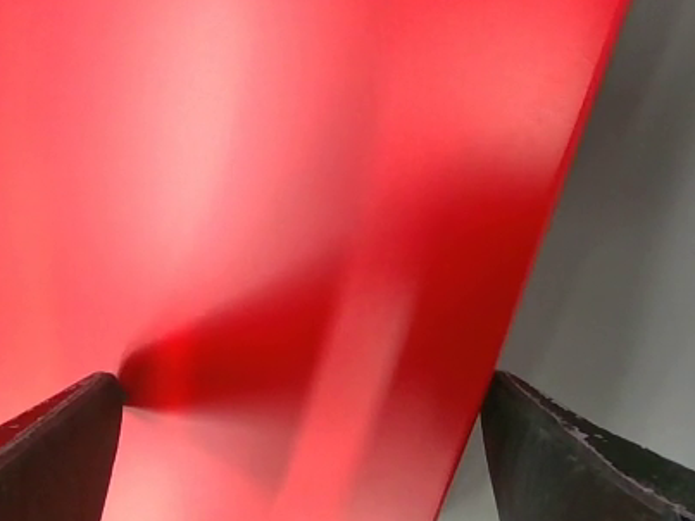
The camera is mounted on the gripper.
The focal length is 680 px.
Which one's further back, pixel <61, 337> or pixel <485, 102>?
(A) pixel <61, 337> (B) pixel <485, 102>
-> A
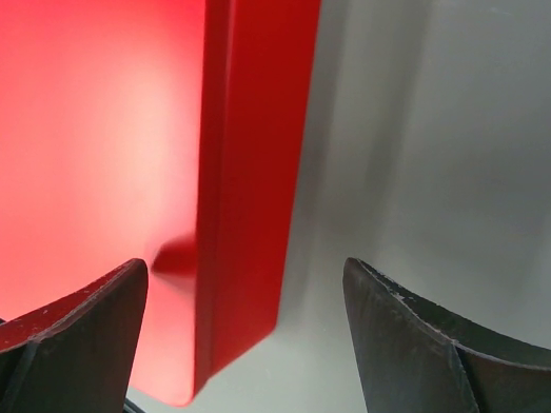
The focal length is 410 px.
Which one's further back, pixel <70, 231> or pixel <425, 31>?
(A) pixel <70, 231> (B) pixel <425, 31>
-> A
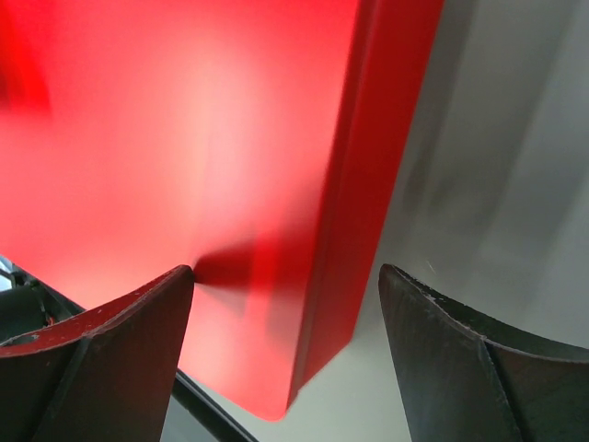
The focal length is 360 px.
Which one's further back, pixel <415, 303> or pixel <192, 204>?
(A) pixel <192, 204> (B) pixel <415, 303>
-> A
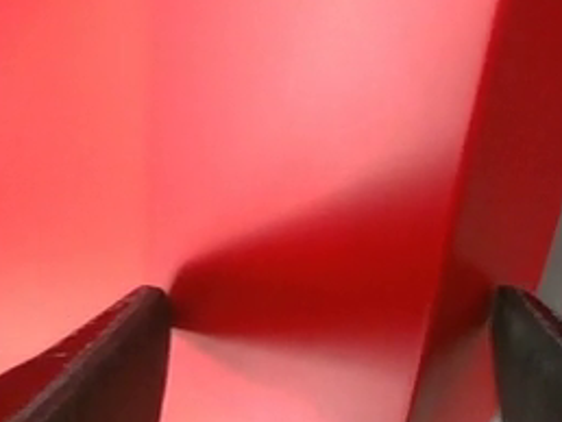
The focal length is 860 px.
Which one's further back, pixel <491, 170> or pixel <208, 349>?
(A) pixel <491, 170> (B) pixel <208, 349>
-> B
